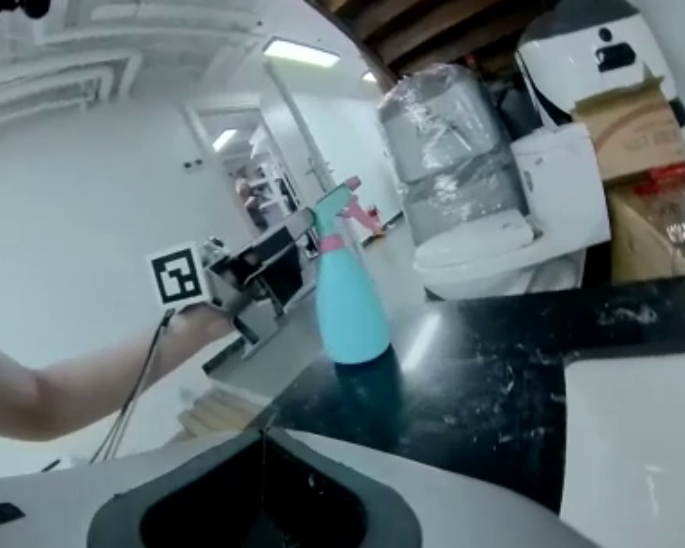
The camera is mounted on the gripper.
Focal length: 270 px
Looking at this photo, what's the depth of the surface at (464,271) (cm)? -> 89.4 cm, roughly.
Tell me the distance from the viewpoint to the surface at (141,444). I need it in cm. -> I'd say 122.1 cm.
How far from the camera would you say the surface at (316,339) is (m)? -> It's about 1.766 m away.
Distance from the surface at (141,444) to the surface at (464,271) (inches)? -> About 78.7 in.
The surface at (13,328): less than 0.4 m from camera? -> No
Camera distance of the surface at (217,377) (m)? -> Somewhere near 1.609 m.
